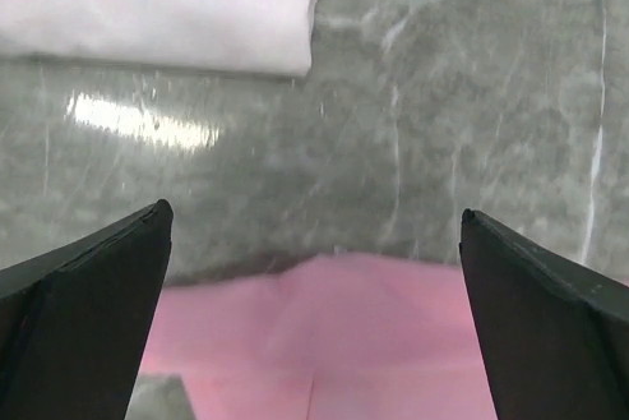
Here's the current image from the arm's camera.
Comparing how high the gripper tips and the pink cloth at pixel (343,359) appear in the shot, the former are higher.
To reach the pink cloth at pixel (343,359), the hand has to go right.
